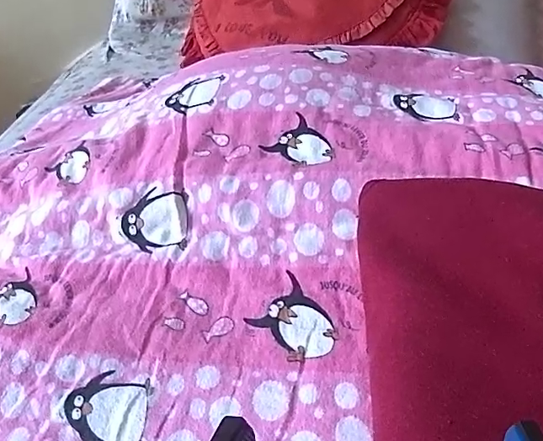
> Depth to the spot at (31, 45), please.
approx. 52.7 inches
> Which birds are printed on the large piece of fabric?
The fabric is printed with cartoon penguins.
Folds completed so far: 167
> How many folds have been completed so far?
167 folds
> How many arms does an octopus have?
Eight
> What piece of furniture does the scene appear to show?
It appears to show a bed with covers spread over it.
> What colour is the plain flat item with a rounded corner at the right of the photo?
Dark red
